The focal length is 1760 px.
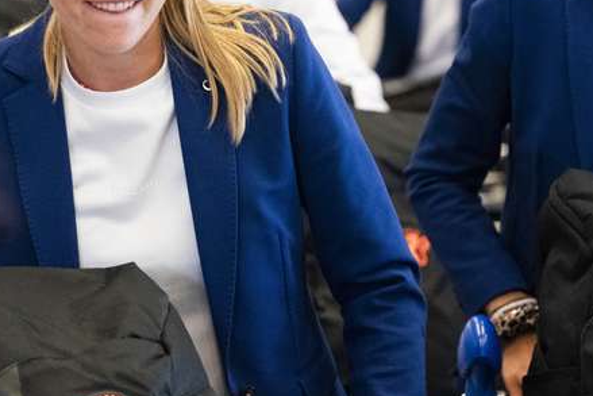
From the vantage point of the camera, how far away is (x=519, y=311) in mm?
3187

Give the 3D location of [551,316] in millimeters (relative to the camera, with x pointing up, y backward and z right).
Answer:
(-191, -2858, 411)

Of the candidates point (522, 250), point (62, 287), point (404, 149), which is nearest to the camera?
point (62, 287)

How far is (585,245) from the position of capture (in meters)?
2.83

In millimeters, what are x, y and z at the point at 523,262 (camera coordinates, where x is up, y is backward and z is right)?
(-123, -3372, 432)

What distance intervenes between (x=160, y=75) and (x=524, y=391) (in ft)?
2.56

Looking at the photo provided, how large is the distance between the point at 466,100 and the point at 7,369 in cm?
138

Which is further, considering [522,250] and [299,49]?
[522,250]

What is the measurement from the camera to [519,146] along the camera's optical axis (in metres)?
3.32

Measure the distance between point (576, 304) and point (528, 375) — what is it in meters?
0.15

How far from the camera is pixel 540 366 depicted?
2.88 metres

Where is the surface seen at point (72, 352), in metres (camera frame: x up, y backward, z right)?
(-0.20, -2.26, -0.29)

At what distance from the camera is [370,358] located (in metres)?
2.76

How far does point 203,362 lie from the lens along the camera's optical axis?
276cm

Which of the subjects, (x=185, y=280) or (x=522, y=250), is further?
(x=522, y=250)

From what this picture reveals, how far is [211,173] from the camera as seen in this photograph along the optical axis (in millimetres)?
2725

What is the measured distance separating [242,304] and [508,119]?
0.90m

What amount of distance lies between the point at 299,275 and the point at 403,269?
0.54 feet

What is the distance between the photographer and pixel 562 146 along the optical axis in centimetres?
324

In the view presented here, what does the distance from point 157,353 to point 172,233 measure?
46cm

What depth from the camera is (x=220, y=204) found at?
2.71 meters

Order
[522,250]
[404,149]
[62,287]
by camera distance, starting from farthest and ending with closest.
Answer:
1. [404,149]
2. [522,250]
3. [62,287]
